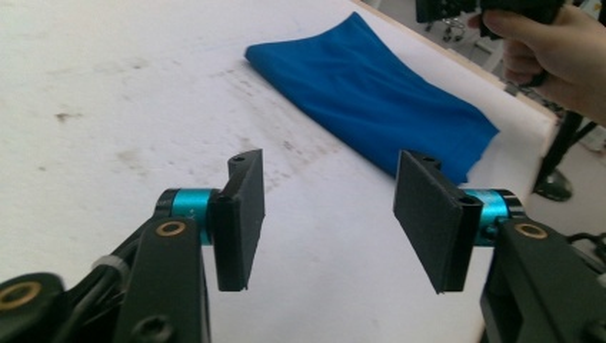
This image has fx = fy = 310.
Of the cloth seen at 379,92 and point 360,263, the one farther from the camera is the cloth seen at 379,92.
Compared with point 36,190, point 83,145 is farther from the lens by 3 cm.
The segment joining point 360,263 and the cloth seen at 379,92 has a length of 21 cm.
